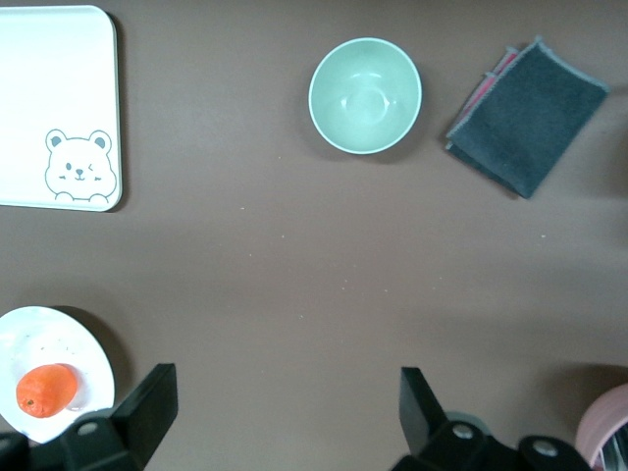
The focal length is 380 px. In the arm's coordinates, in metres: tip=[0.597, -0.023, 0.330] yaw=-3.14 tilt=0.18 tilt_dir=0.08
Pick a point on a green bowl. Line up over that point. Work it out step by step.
Green bowl: pixel (365, 87)
Going straight down, the gripper lands at: (352, 250)
Offset right in the image ≈ 0.017 m
Offset up in the image ≈ 0.195 m
Image right, in the arm's axes = (cos(yaw), sin(yaw)) = (cos(-3.14), sin(-3.14)) = (-1.000, -0.002)
Image up, in the arm's axes = (-sin(yaw), cos(yaw)) = (0.002, -1.000)
Move = offset right × image right + offset up × image up = 0.017 × (-1.000, -0.002) + 0.195 × (0.002, -1.000) = (-0.017, -0.195) m
New position = tip + move = (0.597, -0.023) + (-0.017, -0.195) = (0.580, -0.218) m
Length of the move = √((-0.017)² + (-0.195)²) = 0.196 m
Lined up to begin with (within 0.02 m)? 0.196 ≥ 0.02, so no
